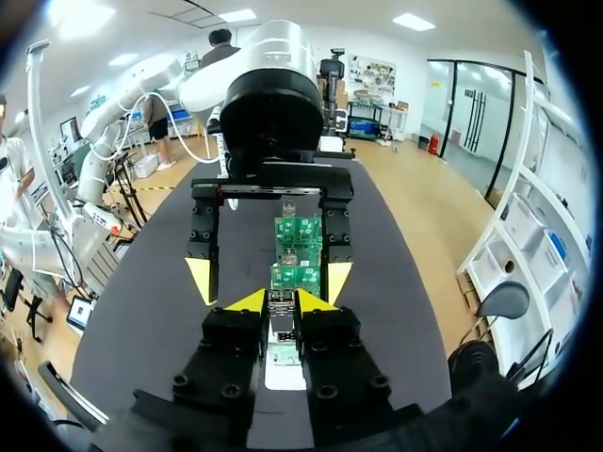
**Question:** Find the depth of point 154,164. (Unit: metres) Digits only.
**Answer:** 2.629

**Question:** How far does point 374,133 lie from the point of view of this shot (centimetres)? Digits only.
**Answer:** 335.7

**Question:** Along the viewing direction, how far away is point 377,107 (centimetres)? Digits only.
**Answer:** 315.3

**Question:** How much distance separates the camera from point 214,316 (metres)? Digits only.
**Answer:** 0.084

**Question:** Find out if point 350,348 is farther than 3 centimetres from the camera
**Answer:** Yes

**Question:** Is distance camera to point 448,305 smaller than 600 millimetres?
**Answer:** No

